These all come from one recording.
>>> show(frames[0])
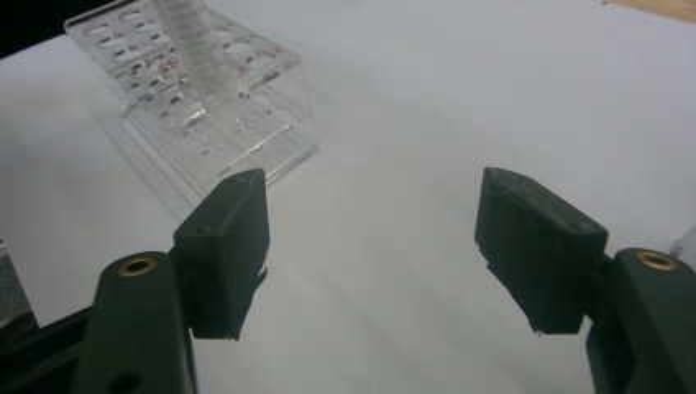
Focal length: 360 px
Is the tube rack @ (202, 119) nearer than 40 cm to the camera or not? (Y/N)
Y
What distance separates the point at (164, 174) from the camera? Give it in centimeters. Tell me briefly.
It's roughly 24.4 cm from the lens.
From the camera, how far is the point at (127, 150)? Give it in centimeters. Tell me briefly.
The camera is 26.2 cm from the point at (127, 150).
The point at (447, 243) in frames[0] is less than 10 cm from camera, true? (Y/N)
N
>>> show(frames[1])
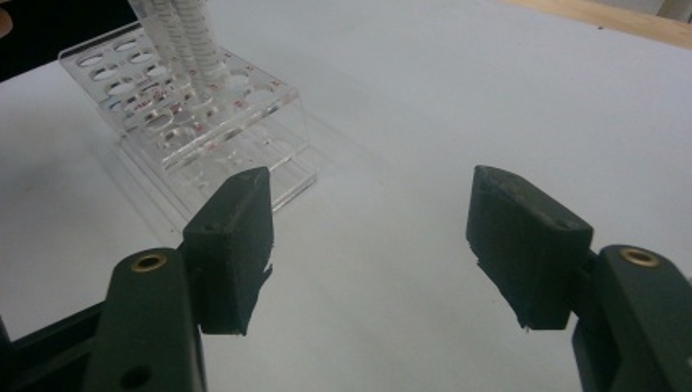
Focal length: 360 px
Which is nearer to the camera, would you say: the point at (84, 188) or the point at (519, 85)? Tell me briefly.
Pretty sure it's the point at (84, 188).
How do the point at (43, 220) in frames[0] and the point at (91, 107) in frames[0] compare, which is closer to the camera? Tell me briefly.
The point at (43, 220) in frames[0] is in front.
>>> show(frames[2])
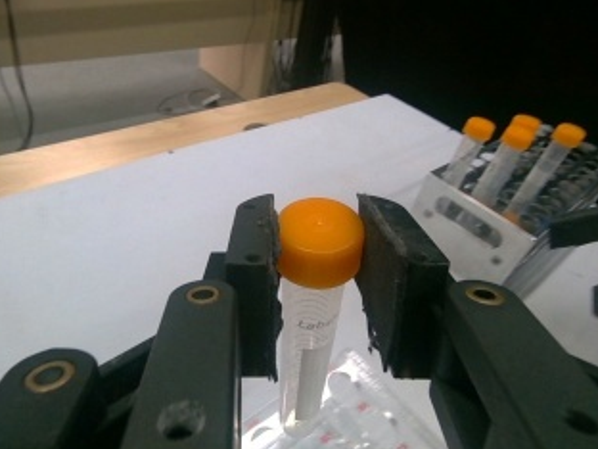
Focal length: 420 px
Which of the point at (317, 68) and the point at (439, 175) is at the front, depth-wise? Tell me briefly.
The closer one is the point at (439, 175).
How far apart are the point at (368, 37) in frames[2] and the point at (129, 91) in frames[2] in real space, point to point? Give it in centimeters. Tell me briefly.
Best guess: 121.4 cm.
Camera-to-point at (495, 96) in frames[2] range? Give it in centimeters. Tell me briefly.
It's 110.6 cm away.
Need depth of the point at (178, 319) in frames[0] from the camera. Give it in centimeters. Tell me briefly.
It's roughly 5.8 cm from the lens.
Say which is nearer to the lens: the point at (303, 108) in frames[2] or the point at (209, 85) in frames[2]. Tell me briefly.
Should be the point at (303, 108) in frames[2].
